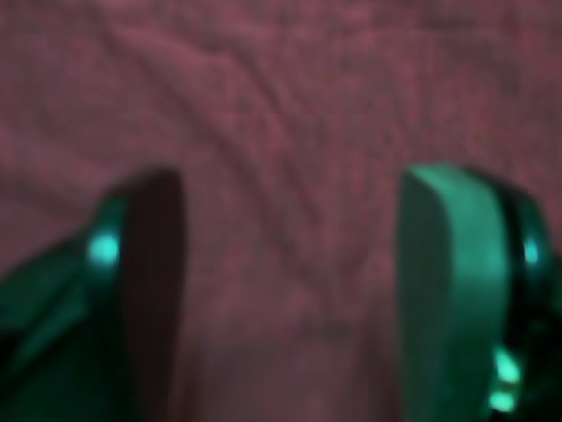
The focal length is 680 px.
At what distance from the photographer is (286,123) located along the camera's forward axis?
6.82 inches

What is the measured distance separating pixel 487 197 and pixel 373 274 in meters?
0.08

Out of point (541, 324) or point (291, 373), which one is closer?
point (541, 324)

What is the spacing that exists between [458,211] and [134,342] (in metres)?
0.05

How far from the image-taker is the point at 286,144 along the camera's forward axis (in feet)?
0.57

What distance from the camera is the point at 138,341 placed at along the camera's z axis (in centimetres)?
9.3

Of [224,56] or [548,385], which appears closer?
[548,385]

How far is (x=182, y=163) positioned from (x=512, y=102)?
86mm

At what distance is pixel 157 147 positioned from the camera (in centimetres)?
17.2

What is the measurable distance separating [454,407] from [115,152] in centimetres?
11.2

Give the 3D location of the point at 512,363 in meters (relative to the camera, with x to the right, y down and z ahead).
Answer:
(0.030, 0.020, 0.086)

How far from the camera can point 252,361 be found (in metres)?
0.17

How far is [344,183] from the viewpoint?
0.17 metres

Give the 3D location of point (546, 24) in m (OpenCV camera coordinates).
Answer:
(0.068, -0.048, 0.176)

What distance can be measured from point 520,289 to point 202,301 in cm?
10.1

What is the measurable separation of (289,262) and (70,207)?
0.06 meters

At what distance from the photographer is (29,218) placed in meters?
0.17

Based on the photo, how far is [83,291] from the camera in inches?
3.44

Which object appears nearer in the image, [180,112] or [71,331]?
[71,331]

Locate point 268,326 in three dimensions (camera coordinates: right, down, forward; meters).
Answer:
(-0.003, 0.029, 0.171)

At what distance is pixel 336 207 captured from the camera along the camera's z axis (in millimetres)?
172
